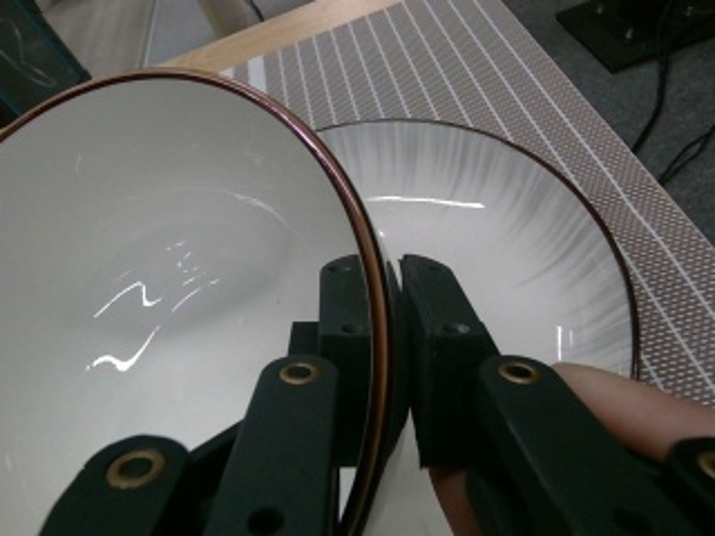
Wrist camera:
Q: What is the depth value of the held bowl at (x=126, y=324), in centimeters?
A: Approximately 17.6 cm
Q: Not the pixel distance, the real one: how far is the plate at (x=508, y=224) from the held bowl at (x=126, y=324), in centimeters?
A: Approximately 14.5 cm
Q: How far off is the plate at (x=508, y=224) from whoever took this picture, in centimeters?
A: Approximately 18.1 cm
